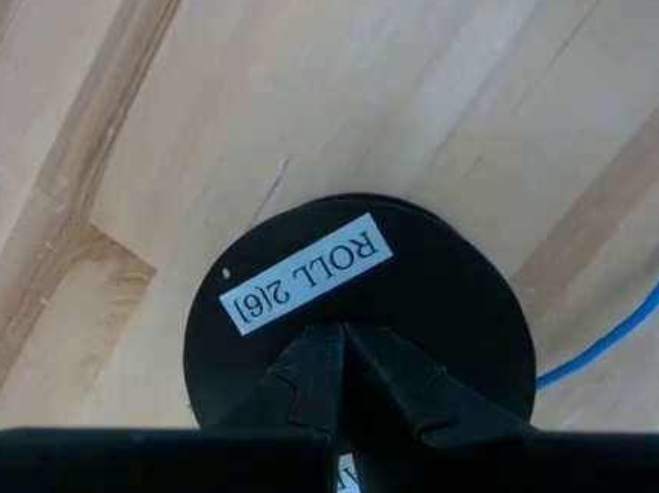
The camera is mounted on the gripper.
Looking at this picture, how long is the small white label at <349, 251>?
approx. 3.5 cm
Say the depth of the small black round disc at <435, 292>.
approx. 9.6 cm
